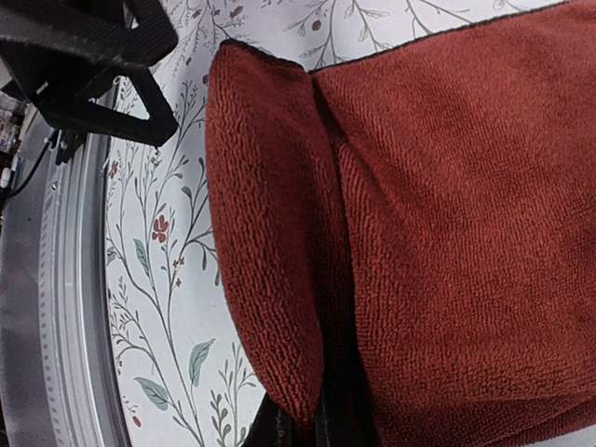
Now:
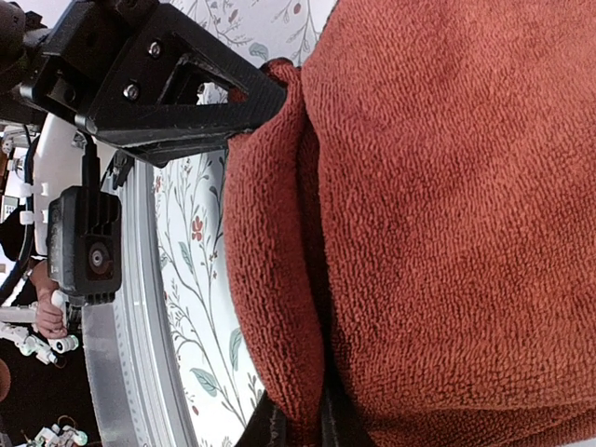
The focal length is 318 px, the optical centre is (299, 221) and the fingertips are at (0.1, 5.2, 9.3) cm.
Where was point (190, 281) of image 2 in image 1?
[144, 284]
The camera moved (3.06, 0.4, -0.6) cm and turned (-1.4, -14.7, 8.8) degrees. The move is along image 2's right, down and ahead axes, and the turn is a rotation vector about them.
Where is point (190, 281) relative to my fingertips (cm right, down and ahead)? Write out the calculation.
Match in image 1: (144, 284)
Lens distortion: too large to triangulate
Estimated depth: about 19.1 cm
Right of the camera: about -6.9 cm
Down from the camera: about 3.8 cm
Offset = (right, down, depth) - fingertips = (-6.9, 3.8, 19.1) - (0.1, 5.2, 9.3) = (-7.0, -1.4, 9.8) cm
Between the fingers? no
